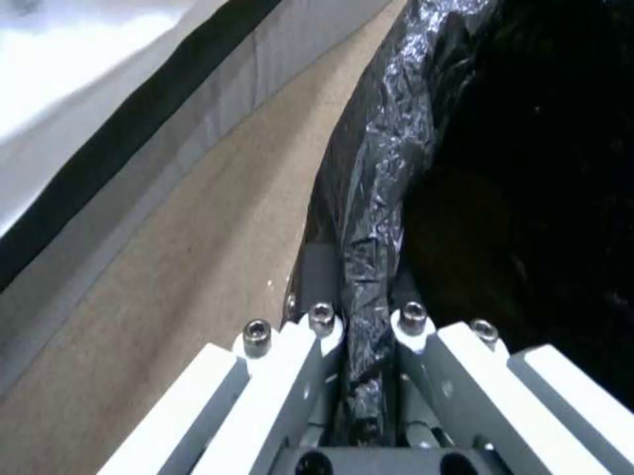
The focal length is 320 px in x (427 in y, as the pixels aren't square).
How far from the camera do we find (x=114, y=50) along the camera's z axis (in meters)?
0.226

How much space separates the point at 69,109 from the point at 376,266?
8.73 inches

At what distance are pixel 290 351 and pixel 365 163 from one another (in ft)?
0.173

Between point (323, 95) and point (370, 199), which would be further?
point (323, 95)

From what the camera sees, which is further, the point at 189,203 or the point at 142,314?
the point at 189,203

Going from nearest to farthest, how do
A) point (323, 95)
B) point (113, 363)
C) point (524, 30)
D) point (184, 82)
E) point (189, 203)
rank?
point (524, 30), point (184, 82), point (113, 363), point (189, 203), point (323, 95)

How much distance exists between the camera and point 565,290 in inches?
8.66

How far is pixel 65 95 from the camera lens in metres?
0.202

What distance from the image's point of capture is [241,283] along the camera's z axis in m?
0.518

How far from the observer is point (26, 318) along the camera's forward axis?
395 mm

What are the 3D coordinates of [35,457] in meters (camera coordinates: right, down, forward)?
(-0.340, 0.201, 0.385)

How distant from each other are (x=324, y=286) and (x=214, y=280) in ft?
1.469

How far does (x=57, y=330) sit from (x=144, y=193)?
0.188 m

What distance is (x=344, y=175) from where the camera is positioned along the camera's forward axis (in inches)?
4.45

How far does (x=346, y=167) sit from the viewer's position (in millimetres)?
114

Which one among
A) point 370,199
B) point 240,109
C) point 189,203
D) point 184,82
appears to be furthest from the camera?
point 240,109

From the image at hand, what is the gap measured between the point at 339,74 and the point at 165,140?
1.508 feet

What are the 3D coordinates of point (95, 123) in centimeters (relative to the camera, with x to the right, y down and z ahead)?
(-16.3, -6.3, 23.5)

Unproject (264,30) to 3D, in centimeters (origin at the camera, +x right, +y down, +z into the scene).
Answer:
(-9.9, -29.3, 60.7)

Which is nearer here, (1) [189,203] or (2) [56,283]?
(2) [56,283]

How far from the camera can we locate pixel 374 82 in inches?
4.60

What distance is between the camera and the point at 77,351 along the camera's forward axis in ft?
1.455

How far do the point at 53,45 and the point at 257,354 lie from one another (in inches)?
8.08
